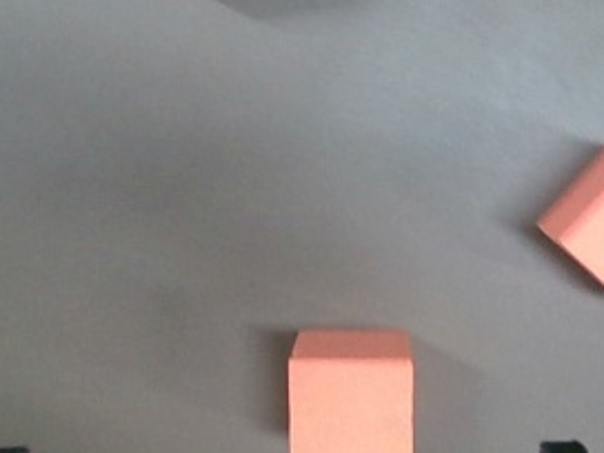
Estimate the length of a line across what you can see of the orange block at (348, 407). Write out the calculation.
Actual size ≈ 6.0 cm
Edge pixels: (287, 407), (414, 407)
Size in the image = 414 − 287 = 127 px
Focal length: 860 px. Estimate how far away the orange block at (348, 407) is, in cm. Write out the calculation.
Distance = focal length × actual size / size in the image = 860 × 6.0 / 127 = 40.6 cm
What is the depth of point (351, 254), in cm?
46.8
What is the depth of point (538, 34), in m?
0.459
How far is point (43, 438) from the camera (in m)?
0.481
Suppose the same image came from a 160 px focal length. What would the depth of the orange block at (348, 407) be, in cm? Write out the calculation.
Distance = focal length × actual size / size in the image = 160 × 6.0 / 127 = 7.6 cm
